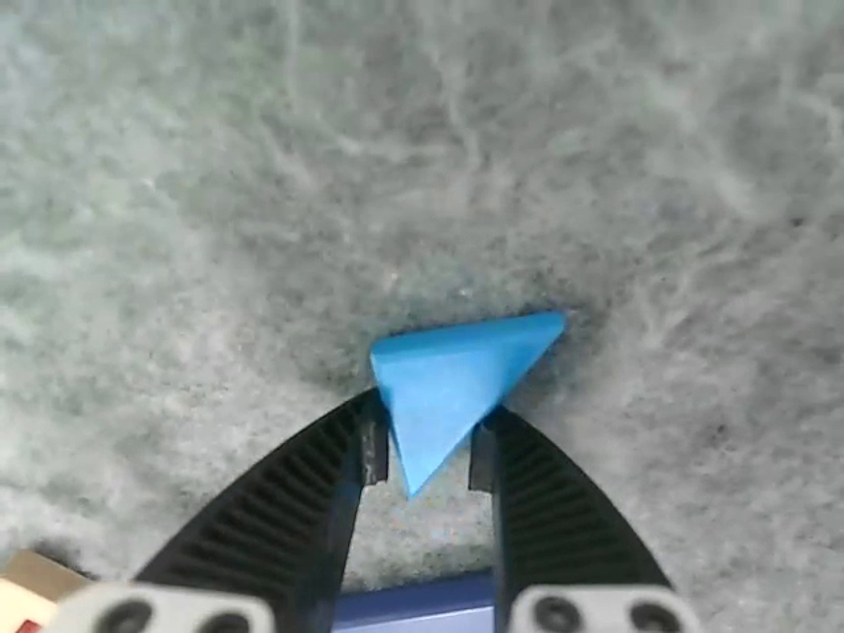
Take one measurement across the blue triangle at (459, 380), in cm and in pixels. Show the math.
Actual size ≈ 2.0 cm
Endpoints: (407, 332), (492, 410)
Apparent size = sqrt((492 - 407)^2 + (410 - 332)^2) = 115 px
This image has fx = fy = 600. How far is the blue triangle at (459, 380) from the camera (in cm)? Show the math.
Depth = focal length * actual size / apparent size = 600 * 2.0 / 115 = 10.4 cm
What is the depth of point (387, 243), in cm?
10.0
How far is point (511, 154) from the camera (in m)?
0.09
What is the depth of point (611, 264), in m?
0.10
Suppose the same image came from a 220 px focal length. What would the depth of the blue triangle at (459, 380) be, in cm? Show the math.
Depth = focal length * actual size / apparent size = 220 * 2.0 / 115 = 3.8 cm
